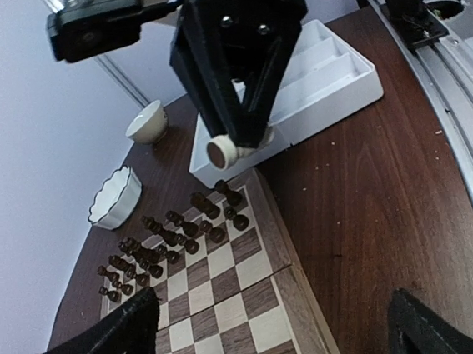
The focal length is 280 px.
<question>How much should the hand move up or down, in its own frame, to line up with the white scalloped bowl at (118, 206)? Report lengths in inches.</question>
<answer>6.6 inches down</answer>
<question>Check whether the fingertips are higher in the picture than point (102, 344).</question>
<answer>yes</answer>
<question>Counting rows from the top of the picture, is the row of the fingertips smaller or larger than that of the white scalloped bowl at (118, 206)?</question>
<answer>larger</answer>
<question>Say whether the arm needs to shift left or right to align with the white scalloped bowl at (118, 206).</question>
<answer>left</answer>
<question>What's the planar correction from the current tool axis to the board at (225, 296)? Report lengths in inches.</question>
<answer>1.7 inches left, then 4.5 inches down</answer>
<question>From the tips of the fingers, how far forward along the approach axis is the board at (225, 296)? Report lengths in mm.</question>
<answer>94 millimetres</answer>
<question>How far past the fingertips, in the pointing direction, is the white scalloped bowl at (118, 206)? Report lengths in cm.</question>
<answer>30.7 centimetres</answer>
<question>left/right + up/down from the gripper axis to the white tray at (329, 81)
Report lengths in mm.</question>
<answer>78 millimetres right, then 34 millimetres up</answer>
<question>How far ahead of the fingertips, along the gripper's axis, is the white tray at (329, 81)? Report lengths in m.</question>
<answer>0.336 metres</answer>
